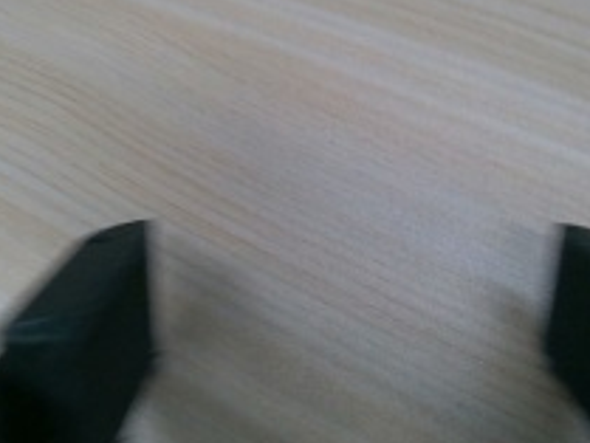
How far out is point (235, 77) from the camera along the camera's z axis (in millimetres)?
134

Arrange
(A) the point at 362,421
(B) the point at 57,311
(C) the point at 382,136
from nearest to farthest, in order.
(B) the point at 57,311 → (A) the point at 362,421 → (C) the point at 382,136

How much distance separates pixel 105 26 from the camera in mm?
140

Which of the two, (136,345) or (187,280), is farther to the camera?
(187,280)

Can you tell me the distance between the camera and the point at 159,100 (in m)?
0.132

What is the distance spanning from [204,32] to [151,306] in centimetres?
7.8

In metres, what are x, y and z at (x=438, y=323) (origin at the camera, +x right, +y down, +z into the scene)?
(0.026, 0.018, 0.112)

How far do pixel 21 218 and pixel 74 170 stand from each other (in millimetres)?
14

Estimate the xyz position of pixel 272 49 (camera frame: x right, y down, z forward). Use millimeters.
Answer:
(-5, -39, 137)

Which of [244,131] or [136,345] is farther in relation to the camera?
[244,131]

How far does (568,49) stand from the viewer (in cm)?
13.5

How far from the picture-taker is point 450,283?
0.375ft

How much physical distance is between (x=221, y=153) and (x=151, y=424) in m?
0.054

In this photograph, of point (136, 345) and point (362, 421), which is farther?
point (362, 421)

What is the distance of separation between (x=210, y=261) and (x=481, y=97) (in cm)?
6.7

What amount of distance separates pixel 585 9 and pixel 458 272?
7.3 cm

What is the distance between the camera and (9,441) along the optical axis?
0.206 ft

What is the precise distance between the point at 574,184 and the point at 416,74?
0.131 ft

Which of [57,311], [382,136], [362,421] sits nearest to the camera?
[57,311]

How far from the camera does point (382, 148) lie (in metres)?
0.126

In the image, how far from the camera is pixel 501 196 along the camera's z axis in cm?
12.2

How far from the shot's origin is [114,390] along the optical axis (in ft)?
0.237

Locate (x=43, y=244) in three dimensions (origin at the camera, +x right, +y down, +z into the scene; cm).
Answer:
(-4.9, 0.4, 11.8)
